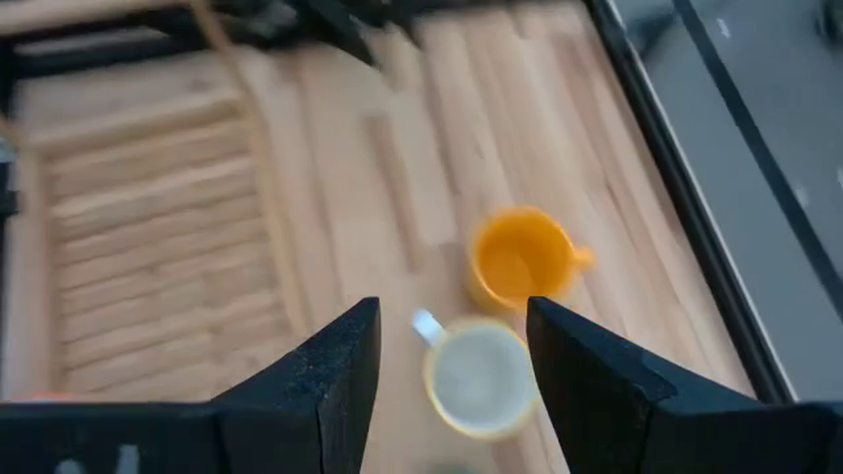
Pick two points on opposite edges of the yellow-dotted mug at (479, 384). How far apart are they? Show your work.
Actual size ≈ 8.9 cm
Edges: (468, 318), (489, 439)
Size in the image = √((489 - 468)² + (439 - 318)²) = 123 px
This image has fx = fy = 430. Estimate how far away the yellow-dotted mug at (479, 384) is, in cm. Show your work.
Distance from the camera = focal length · actual size / size in the image = 430 · 8.9 / 123 = 31.1 cm
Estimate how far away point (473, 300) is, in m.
0.445
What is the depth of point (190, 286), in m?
0.437
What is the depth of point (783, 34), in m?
1.612
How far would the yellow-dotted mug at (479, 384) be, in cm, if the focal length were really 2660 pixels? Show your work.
Distance from the camera = focal length · actual size / size in the image = 2660 · 8.9 / 123 = 192.5 cm
